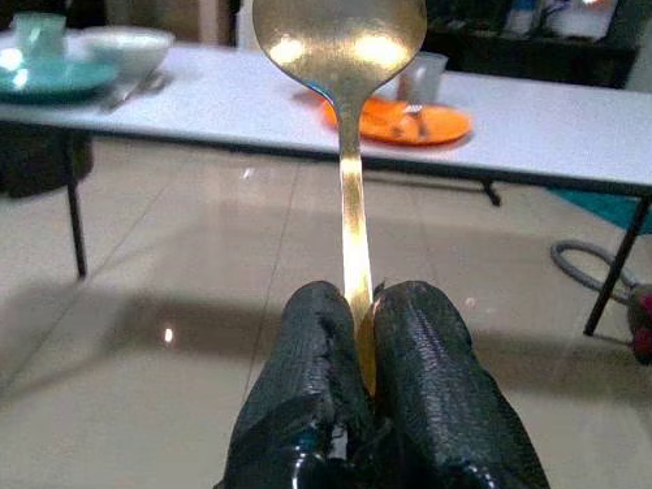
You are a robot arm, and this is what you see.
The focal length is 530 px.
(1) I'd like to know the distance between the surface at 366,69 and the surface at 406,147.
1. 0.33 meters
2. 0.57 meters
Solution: 2. 0.57 meters
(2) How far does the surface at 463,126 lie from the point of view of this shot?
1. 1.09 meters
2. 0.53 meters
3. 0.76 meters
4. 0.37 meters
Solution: 3. 0.76 meters
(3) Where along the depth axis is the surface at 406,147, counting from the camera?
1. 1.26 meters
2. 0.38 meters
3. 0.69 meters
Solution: 3. 0.69 meters
